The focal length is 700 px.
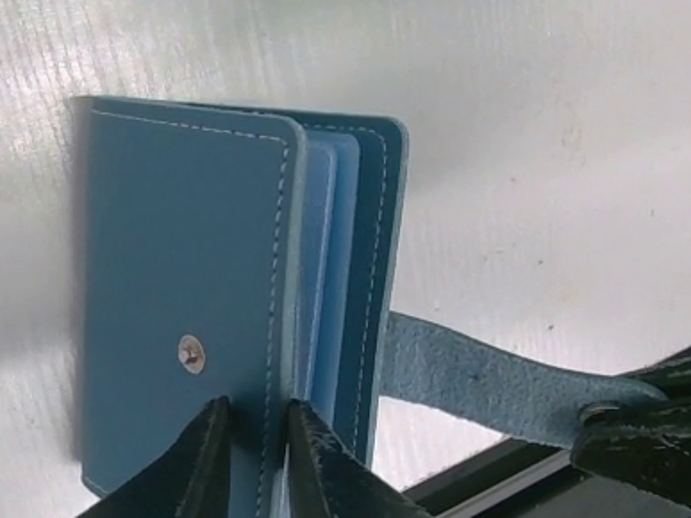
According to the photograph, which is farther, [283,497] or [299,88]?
[299,88]

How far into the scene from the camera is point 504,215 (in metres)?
0.255

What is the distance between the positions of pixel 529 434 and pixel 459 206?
107 mm

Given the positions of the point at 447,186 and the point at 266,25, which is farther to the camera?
the point at 447,186

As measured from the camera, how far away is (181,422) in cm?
15.5

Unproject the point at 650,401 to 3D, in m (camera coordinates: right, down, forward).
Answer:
(0.058, 0.027, 0.139)

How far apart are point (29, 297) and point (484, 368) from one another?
0.375ft

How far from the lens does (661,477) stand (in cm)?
13.4

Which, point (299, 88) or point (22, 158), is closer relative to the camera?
point (22, 158)

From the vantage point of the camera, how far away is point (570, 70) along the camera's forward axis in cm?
25.7

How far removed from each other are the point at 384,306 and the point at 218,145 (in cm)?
5.0

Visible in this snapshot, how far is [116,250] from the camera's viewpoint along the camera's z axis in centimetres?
16.5

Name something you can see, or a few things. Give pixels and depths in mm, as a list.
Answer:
- tiny round snap (193, 350): 150 mm
- thin blue strap (475, 384): 157 mm

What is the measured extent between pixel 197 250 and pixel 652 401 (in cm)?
9.4

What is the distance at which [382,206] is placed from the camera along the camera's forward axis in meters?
0.155

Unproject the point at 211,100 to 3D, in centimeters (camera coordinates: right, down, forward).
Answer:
(-3.6, -4.2, 19.0)

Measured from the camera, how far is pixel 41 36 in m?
0.164

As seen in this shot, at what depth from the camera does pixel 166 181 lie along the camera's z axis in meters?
0.151
